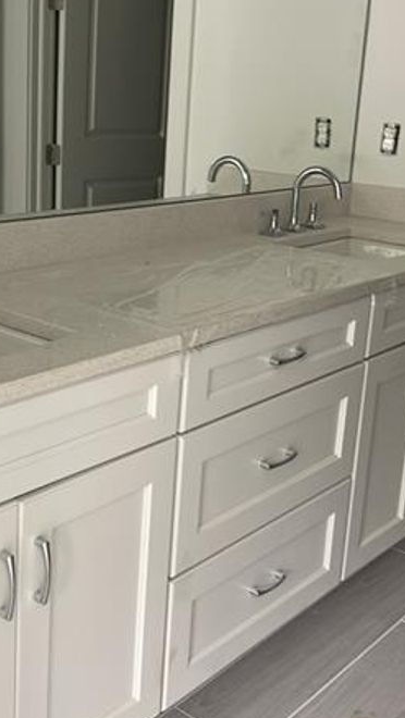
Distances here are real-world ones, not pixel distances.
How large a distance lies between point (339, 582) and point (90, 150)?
1.18 m

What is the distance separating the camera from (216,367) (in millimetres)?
1725

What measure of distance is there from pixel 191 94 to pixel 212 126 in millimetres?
123

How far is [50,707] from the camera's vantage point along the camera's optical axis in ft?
5.11

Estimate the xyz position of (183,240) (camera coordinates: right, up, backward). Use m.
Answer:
(-0.05, 0.30, -2.45)

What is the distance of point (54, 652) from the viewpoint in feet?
5.02

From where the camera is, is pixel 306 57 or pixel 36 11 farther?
pixel 306 57

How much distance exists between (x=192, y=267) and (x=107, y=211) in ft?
0.78

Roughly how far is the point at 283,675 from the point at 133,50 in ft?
4.84

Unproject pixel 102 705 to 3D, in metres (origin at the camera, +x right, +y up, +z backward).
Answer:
(-0.17, -0.59, -1.68)

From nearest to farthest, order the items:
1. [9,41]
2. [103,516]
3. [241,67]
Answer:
[103,516] → [9,41] → [241,67]

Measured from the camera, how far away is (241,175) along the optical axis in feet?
8.67

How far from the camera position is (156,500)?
1.66m

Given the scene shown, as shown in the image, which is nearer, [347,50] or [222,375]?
[222,375]

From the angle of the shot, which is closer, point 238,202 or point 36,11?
point 36,11

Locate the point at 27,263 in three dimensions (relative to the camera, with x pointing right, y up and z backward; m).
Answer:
(-0.37, 0.20, -2.02)

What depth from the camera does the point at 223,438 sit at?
1.79 m

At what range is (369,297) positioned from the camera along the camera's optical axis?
7.15 feet

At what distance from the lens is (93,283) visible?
1939 millimetres

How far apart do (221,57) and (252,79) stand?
154mm

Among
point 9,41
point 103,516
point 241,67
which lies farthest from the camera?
point 241,67

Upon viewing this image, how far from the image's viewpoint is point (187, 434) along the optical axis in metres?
1.70

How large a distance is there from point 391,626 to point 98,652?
106 centimetres
